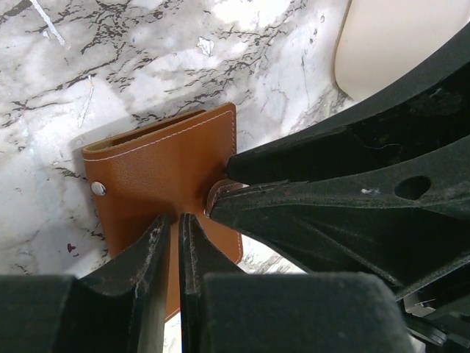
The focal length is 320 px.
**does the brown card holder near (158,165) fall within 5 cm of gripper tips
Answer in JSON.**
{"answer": true}

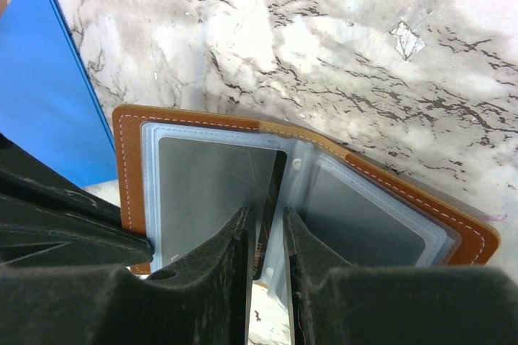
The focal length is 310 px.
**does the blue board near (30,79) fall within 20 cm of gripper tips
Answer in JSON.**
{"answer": false}

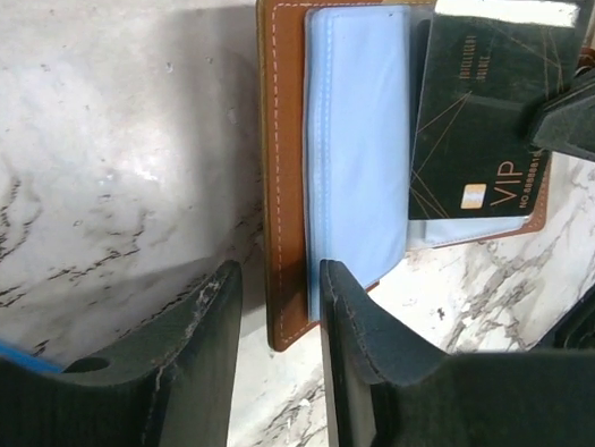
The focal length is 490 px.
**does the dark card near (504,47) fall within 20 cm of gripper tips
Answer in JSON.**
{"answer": true}

